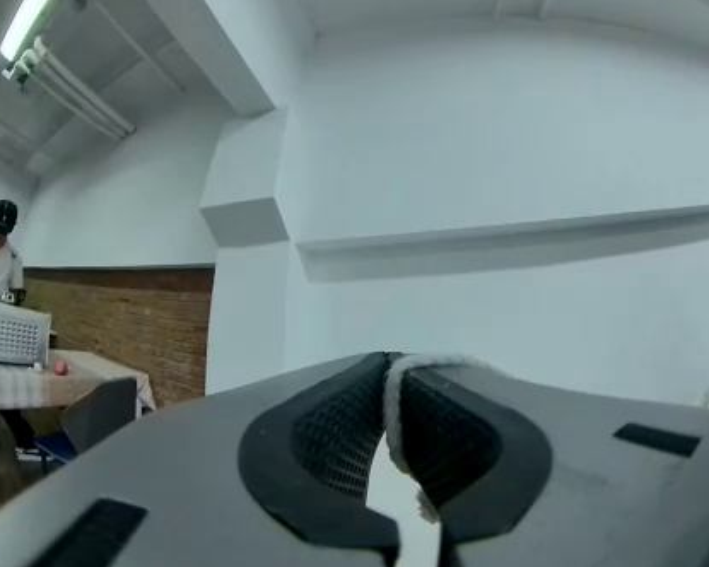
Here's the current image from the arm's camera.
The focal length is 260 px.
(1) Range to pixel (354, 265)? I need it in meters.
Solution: Around 1.230 m.
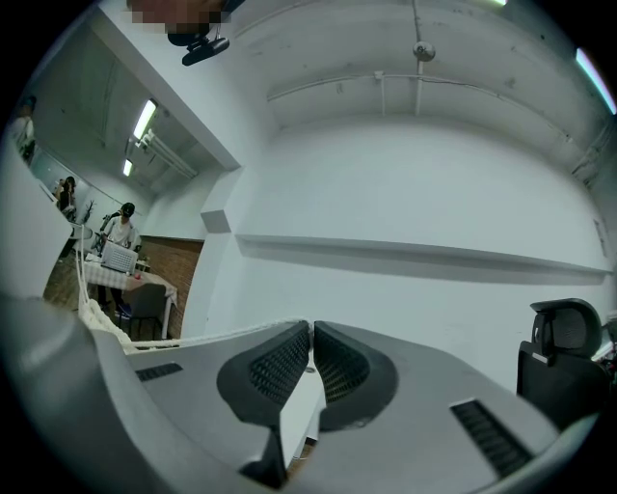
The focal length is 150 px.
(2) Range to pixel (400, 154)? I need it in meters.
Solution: Around 0.956 m.
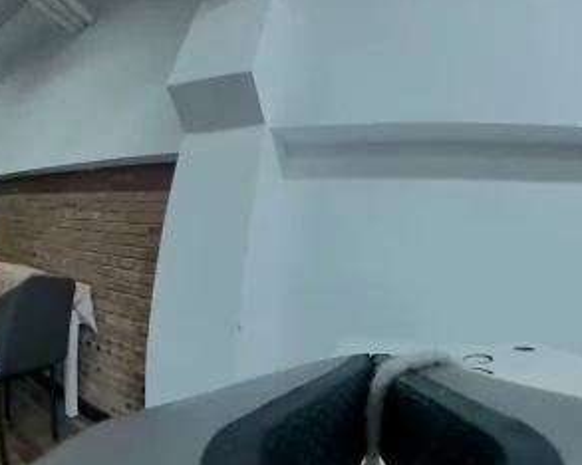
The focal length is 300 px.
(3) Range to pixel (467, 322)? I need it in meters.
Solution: Around 0.913 m.
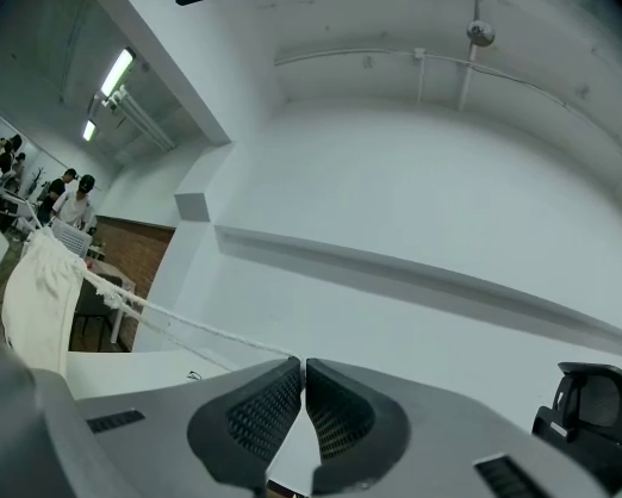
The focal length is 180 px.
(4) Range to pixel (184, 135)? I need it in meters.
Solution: Around 2.423 m.
